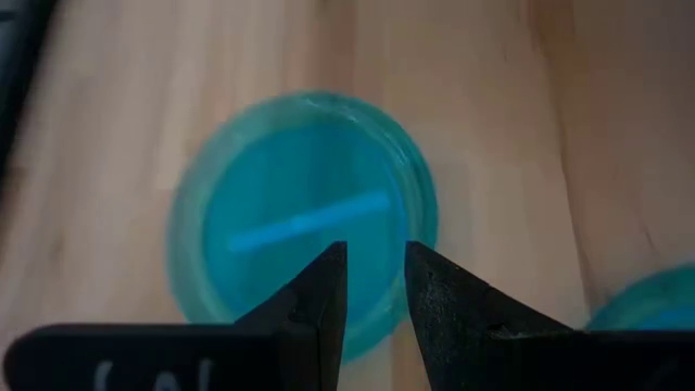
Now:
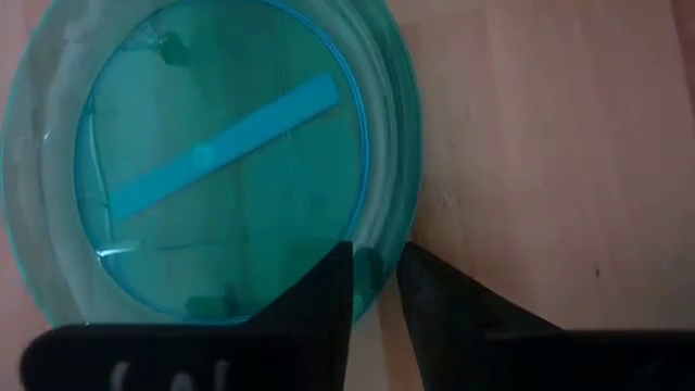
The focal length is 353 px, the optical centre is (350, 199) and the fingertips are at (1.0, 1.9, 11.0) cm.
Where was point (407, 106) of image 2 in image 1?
[429, 212]
